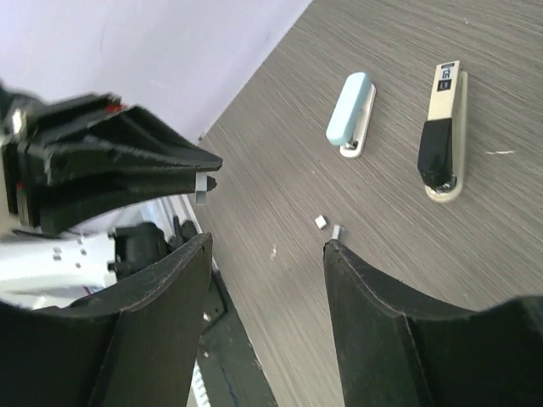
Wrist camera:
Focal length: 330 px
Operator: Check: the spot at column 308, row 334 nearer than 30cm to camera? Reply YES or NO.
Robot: NO
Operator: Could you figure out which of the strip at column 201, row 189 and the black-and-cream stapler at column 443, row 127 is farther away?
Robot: the black-and-cream stapler
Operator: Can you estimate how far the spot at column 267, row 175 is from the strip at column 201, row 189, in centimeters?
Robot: around 28.2cm
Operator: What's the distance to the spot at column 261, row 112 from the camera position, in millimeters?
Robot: around 577mm
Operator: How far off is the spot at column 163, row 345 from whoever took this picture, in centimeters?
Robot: around 8.6cm
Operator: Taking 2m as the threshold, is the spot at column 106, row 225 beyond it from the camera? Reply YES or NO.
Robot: NO
